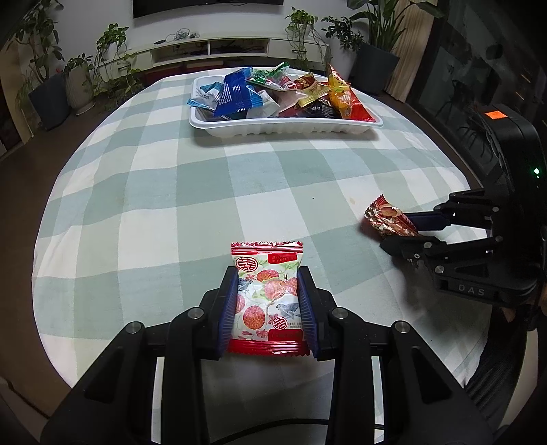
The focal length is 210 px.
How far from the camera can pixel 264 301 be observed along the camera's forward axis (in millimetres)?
101

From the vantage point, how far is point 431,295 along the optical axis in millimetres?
147

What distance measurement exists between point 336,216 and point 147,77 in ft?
7.518

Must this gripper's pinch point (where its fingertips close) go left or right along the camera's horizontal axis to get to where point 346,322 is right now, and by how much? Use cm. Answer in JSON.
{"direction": "right", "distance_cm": 3.0}

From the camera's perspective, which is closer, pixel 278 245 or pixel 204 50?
pixel 278 245

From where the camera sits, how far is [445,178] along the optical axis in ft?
0.864

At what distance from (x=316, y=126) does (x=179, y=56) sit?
206.2 cm

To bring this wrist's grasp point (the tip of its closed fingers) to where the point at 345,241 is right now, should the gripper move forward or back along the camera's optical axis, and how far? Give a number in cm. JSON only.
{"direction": "forward", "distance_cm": 4.3}

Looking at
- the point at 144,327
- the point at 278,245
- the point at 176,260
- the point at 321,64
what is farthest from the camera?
the point at 321,64

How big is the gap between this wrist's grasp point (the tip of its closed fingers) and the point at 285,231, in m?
0.053

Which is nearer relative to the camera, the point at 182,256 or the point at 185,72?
the point at 182,256

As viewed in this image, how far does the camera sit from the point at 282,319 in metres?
0.096

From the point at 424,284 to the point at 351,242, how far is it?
0.088 m

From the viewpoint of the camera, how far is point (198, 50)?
58.98 inches

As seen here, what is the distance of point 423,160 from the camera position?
28.1 centimetres

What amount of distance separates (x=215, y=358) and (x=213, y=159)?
0.645 ft

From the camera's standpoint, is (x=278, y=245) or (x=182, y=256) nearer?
(x=278, y=245)

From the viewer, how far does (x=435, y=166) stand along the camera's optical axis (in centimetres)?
27.8

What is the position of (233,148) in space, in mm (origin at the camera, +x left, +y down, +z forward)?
(39, -84, 230)

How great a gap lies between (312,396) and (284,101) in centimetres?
31.4

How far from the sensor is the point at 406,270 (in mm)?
161

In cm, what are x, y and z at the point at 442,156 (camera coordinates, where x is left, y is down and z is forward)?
(-36.4, -13.5, 31.1)

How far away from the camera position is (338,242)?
17.2cm

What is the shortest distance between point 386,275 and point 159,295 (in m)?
0.182

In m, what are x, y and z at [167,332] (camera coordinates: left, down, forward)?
(0.040, 0.044, 0.068)

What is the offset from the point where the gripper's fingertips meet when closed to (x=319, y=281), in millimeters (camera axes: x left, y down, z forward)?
(-39, 11, 20)

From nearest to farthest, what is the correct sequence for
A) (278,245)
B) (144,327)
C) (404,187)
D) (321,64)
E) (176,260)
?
(144,327), (278,245), (176,260), (404,187), (321,64)
